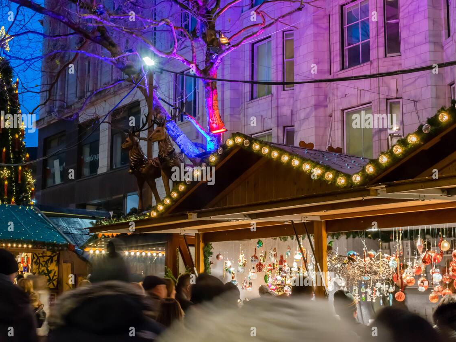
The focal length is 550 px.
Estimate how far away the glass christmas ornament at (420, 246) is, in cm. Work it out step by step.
Edges: (418, 237), (421, 254)
Real size ≈ 30.2 cm
Size in the image = √((421 - 418)² + (254 - 237)²) = 17 px
Distance = focal length × real size / size in the image = 550 × 30.2 / 17 = 977.1 cm
